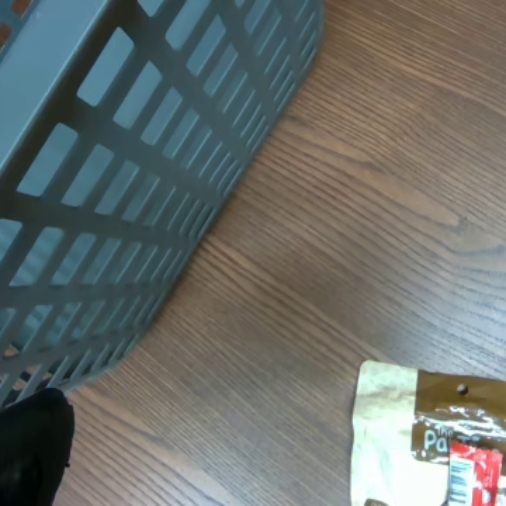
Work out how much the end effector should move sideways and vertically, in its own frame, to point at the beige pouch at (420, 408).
right 8.4 centimeters and down 18.1 centimeters
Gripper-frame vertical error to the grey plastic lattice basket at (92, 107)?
up 4.9 centimeters
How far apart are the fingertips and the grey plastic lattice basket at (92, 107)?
about 12.3 centimeters
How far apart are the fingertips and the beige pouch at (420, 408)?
about 27.2 centimeters
